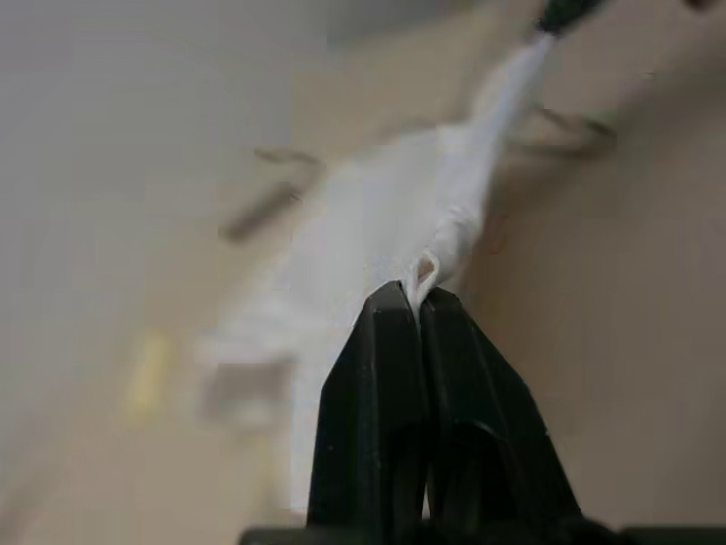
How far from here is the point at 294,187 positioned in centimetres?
60.4

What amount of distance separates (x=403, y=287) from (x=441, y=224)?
2.4cm

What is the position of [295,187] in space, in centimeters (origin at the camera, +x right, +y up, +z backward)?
(-9.3, 11.7, -60.6)

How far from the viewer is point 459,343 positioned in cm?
7.1

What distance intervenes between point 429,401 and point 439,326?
1.3 cm

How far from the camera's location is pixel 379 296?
0.276 ft

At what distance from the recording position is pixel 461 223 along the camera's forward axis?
108 mm

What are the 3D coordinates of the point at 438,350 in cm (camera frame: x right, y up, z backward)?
(1.2, -1.2, -7.0)

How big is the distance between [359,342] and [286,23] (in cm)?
91.2

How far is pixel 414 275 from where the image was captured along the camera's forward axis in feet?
0.29

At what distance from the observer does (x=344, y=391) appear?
0.07m

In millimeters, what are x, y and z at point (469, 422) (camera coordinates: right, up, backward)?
(14, -20, -60)

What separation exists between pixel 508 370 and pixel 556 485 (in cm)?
1.7

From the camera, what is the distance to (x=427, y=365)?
0.231ft

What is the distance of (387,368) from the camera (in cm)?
6.7

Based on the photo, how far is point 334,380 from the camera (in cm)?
6.9
